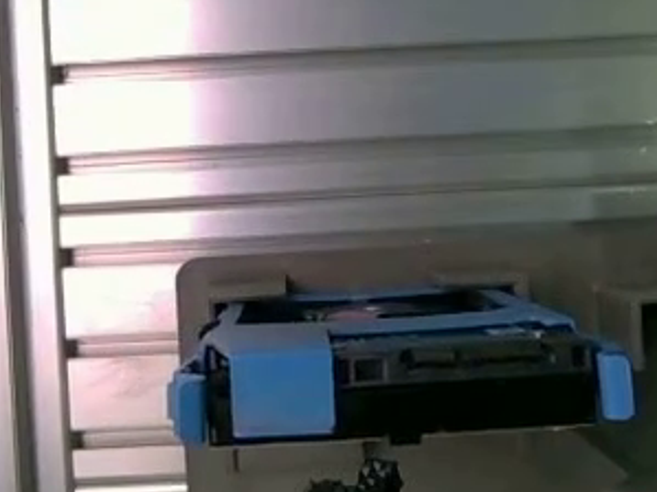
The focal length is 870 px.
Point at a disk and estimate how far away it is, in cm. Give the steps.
Position in the image: (394, 378)
Edge pixels: (173, 375), (627, 356)
Size in the image = sqrt((627 - 173)**2 + (375 - 356)**2) = 454 px
Physical size ~ 11.3 cm
Depth = focal length * physical size / size in the image = 870 * 11.3 / 454 = 21.7 cm
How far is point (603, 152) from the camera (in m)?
0.379
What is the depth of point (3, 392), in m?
0.375
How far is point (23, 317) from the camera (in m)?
0.381
